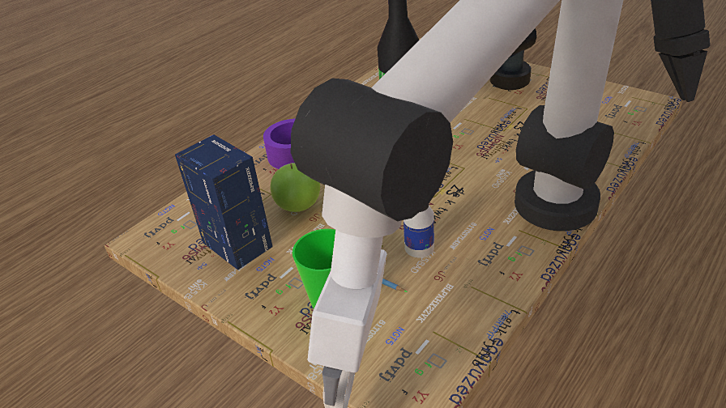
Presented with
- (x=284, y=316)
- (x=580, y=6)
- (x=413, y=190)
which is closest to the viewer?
(x=413, y=190)

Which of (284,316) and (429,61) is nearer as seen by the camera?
(429,61)

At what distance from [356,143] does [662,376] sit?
1484 millimetres

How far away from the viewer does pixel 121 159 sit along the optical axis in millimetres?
2684

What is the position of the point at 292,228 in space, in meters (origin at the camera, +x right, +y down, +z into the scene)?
(-0.113, 0.040, 0.990)

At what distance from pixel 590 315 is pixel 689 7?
1.094 m

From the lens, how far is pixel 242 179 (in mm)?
857

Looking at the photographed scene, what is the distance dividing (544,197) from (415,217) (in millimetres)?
215

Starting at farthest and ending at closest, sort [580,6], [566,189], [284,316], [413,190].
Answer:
[566,189] > [284,316] > [580,6] > [413,190]

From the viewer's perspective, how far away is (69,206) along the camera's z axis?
2441mm

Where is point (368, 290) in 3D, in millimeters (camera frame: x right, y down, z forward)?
(5, 82, 590)

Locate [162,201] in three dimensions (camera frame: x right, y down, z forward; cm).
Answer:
(-78.2, -0.8, 241.5)

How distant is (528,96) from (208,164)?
2.318 ft

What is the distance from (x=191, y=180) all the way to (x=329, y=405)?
0.398m

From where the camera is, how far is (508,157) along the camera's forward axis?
109.8 cm

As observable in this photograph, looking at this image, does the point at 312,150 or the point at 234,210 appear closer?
the point at 312,150

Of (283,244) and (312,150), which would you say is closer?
(312,150)

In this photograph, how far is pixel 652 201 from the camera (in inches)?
86.45

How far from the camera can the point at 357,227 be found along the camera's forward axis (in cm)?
53.6

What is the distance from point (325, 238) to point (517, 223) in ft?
1.030

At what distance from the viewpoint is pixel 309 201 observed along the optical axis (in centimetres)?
98.9

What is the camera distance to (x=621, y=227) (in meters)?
2.103

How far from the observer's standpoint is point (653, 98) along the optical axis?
1218 mm
